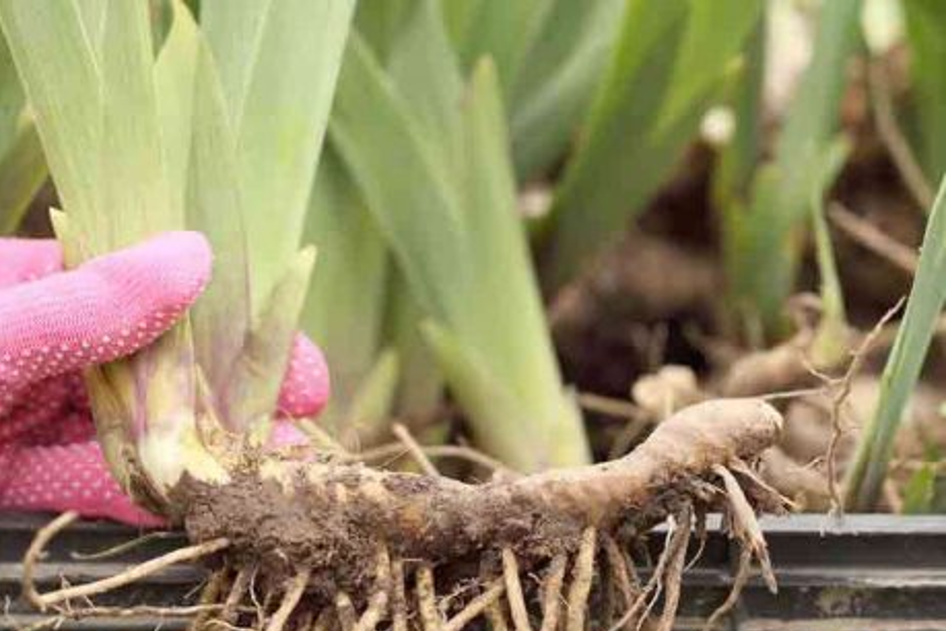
Q1. Let's figure out how wide the green leaf at 510,291 is.
A1. 2.4 centimetres

Q2. What is the depth value of the green leaf at 510,291?
a: 74.6 centimetres b: 160.5 centimetres c: 345.6 centimetres
A2. a

Q3. Find the distance between the glove fingertip at 306,380 and the wrinkled brown rhizome skin at 462,512.
a: 8.6 centimetres b: 18.2 centimetres c: 4.0 centimetres
A3. a

Q4. From where this photo was taken, how far away is the wrinkled brown rhizome skin at 462,512?
a: 12.7 centimetres b: 120.2 centimetres c: 26.9 centimetres d: 56.9 centimetres
A4. d

Q5. longest dimension the wrinkled brown rhizome skin at 462,512
a: 27.6 centimetres b: 18.7 centimetres c: 40.9 centimetres d: 12.6 centimetres
A5. d

Q6. What distance is the glove fingertip at 306,380 from the camera at?
a: 30.8 centimetres b: 64.2 centimetres c: 92.7 centimetres d: 44.5 centimetres
A6. b

